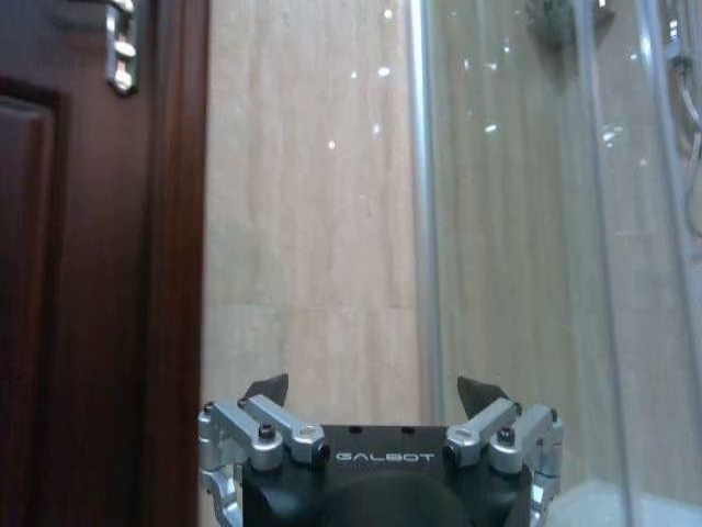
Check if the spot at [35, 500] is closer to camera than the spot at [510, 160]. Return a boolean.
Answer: true
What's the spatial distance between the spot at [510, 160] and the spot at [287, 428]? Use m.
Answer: approx. 1.215 m
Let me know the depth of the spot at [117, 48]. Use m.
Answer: approx. 0.605 m
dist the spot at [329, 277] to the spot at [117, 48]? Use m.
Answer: approx. 0.469 m
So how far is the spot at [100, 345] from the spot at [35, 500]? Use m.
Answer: approx. 0.171 m
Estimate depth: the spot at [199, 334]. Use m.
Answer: approx. 0.539 m
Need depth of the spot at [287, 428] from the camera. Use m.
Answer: approx. 0.133 m
